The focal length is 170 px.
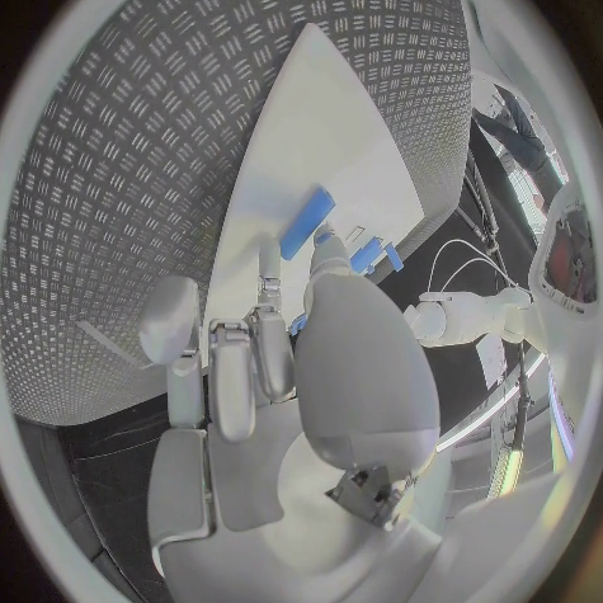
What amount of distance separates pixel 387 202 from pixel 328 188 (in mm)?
103

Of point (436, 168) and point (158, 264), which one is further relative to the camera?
point (436, 168)

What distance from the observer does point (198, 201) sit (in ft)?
0.254

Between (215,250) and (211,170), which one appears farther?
(215,250)

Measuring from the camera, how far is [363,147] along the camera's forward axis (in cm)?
9.8

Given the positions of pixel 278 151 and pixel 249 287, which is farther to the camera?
pixel 249 287

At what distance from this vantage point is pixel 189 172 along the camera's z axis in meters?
0.063

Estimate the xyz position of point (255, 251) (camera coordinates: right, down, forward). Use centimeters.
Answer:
(-3.6, -3.1, 13.2)

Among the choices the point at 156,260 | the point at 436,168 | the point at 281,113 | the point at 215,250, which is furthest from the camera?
the point at 436,168

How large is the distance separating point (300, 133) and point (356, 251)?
5.47 inches

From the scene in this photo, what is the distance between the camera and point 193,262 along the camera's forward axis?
10.8 cm

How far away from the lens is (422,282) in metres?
0.662

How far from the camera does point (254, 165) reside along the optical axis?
0.077m

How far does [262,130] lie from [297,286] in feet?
0.572

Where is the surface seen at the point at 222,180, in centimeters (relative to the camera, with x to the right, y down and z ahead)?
(-4.1, -5.1, 7.7)

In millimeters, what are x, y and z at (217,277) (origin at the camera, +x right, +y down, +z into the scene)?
(-69, -16, 131)

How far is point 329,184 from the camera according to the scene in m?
0.113

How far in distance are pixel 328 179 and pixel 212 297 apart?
0.421 feet

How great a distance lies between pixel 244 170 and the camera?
3.02 inches

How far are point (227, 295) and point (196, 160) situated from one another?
0.111 metres

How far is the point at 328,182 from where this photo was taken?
4.35 inches

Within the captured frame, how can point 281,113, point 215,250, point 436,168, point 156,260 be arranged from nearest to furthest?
point 281,113, point 156,260, point 215,250, point 436,168

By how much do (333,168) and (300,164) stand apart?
1.05 inches
